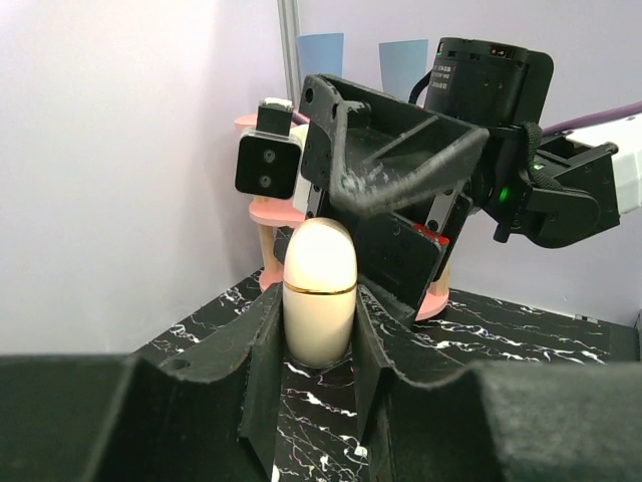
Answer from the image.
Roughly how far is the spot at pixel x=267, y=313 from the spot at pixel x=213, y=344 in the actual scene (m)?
Approximately 0.024 m.
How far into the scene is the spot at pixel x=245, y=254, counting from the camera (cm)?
The spot at pixel x=245, y=254 sits about 90.3 cm away.
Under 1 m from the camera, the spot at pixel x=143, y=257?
yes
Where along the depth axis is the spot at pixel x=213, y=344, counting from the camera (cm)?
The spot at pixel x=213, y=344 sits about 8.8 cm away.
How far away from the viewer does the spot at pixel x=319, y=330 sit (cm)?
11.1 cm from the camera.
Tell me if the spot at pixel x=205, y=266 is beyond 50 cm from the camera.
yes
